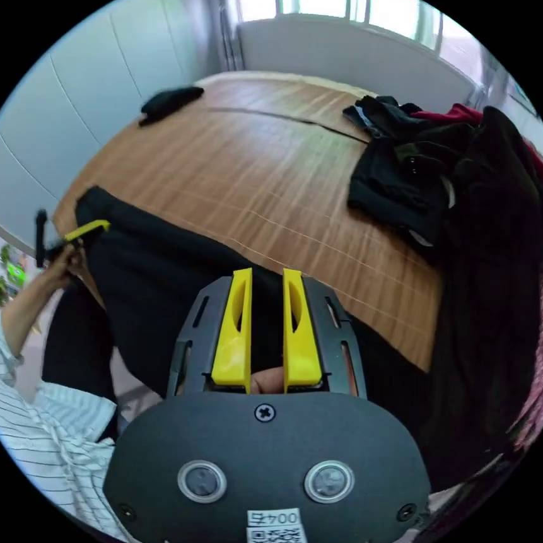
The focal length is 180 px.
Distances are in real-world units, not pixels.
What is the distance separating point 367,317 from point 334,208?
26.5cm

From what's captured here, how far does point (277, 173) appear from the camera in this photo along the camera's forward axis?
44.7 centimetres

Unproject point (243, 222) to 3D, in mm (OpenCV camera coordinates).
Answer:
(-64, -113, 394)

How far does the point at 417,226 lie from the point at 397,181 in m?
0.157

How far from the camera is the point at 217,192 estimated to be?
0.431 metres

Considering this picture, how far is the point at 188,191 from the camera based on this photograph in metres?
0.439

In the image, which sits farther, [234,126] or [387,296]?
[234,126]

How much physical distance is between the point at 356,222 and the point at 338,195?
0.300ft

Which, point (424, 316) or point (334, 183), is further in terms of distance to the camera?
point (334, 183)

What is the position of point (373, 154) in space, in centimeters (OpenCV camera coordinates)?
(34.0, -39.3, 45.2)

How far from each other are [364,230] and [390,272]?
0.117m

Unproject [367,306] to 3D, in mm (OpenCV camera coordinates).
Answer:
(195, 69, 320)

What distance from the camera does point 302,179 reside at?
437 millimetres

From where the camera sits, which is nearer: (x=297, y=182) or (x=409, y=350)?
(x=409, y=350)

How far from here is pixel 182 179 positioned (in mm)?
459

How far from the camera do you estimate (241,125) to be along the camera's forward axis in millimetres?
551

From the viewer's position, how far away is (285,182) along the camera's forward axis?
43.4cm

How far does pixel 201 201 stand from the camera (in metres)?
0.423

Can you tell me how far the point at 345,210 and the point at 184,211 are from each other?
41.4 centimetres

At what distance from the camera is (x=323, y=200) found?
41.1cm

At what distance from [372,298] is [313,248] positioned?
16.3 cm
